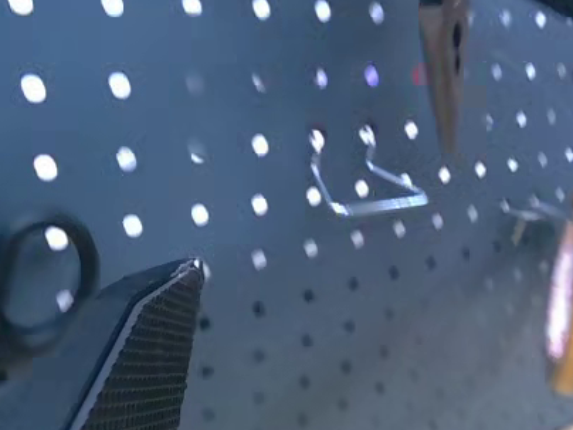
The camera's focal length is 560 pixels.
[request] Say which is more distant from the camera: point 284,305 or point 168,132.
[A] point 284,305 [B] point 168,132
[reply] [A]
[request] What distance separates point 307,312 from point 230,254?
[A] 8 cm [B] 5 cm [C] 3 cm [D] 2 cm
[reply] [B]
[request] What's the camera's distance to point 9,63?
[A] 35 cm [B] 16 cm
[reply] [B]
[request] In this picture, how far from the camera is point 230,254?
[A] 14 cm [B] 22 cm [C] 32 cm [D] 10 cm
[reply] [B]
